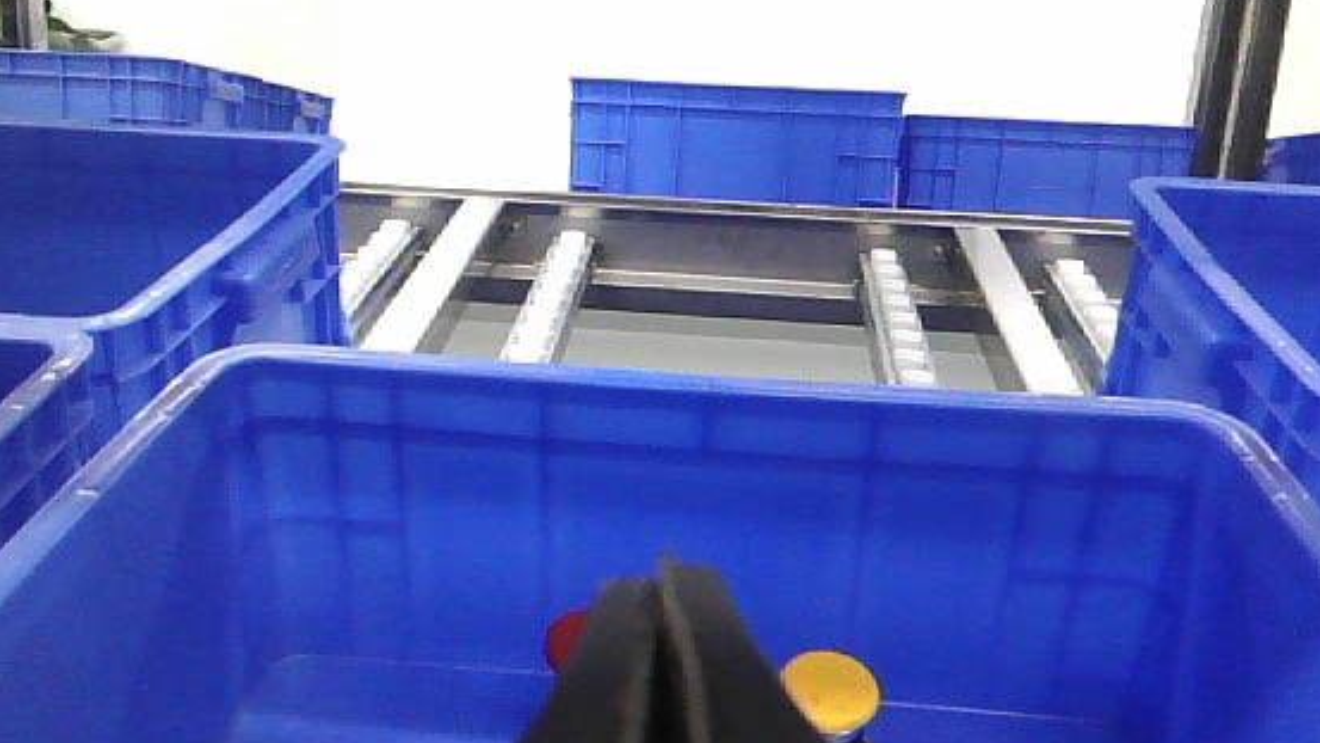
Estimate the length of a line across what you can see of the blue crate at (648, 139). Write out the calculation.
Actual span: about 38.3 cm
Edge pixels: (573, 135), (898, 150)
Span in the image = sqrt((898 - 573)^2 + (150 - 135)^2) = 325 px
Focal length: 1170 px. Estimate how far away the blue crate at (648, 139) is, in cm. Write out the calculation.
Depth = focal length * actual span / span in the image = 1170 * 38.3 / 325 = 137.9 cm
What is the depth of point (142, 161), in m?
0.780
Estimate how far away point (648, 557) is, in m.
0.507
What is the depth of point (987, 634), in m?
0.504
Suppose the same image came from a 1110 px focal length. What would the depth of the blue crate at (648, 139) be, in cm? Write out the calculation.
Depth = focal length * actual span / span in the image = 1110 * 38.3 / 325 = 130.8 cm
